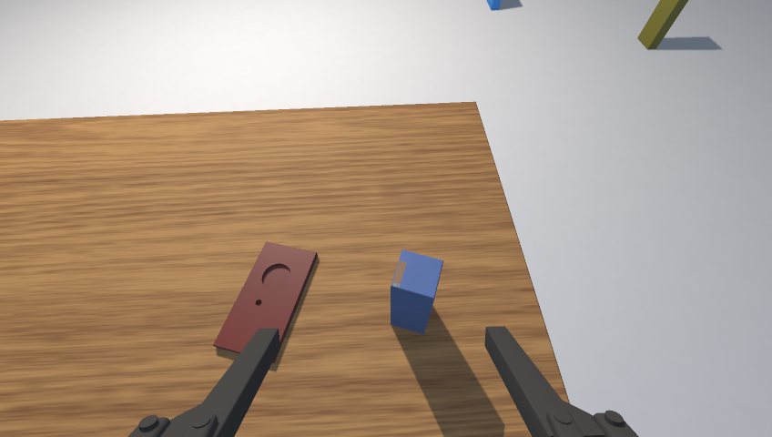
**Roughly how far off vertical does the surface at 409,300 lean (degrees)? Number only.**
0

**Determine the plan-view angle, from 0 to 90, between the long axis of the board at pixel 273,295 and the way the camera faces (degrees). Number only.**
15

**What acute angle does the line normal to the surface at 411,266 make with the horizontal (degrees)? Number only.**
90

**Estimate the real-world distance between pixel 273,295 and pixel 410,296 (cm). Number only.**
18

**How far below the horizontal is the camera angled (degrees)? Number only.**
56

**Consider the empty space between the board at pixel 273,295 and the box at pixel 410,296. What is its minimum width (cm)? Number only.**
11

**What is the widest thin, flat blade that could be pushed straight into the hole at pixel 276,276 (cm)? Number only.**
3

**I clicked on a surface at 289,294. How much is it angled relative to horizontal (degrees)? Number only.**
0

